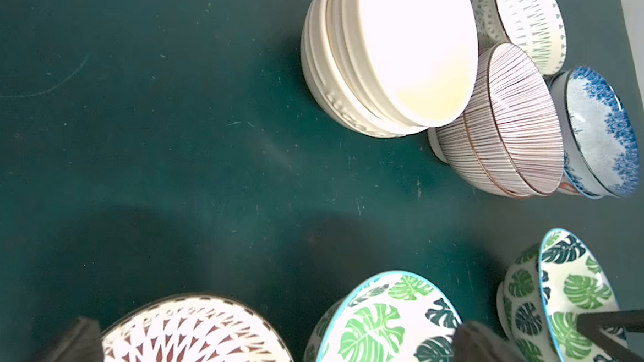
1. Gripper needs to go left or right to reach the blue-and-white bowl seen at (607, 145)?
right
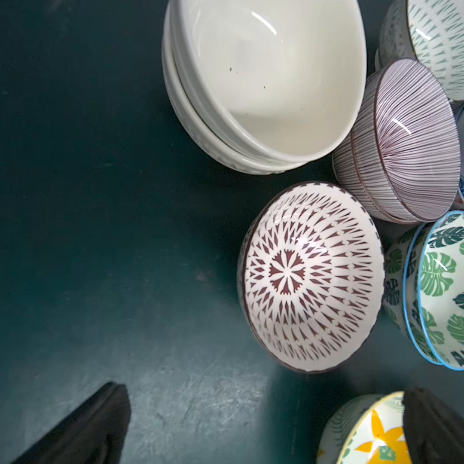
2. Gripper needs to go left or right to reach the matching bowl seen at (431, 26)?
right
